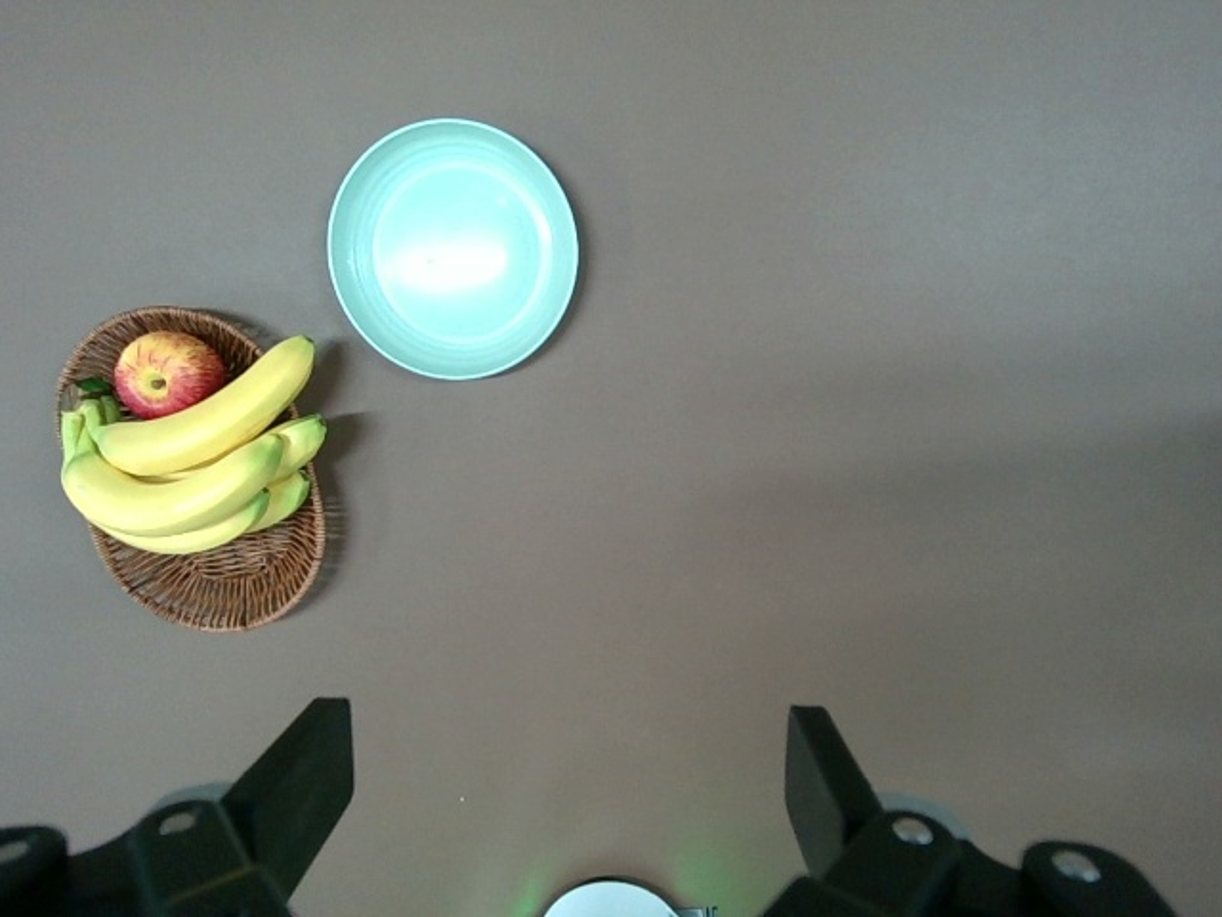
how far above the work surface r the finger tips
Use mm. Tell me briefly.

The tips are 476 mm up.

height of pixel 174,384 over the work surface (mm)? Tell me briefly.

Its height is 70 mm.

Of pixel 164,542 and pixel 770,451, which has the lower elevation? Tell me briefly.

It's pixel 770,451.

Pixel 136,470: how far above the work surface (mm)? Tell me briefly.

Its height is 90 mm.

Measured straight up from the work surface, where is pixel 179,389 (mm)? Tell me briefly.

It's 69 mm up.

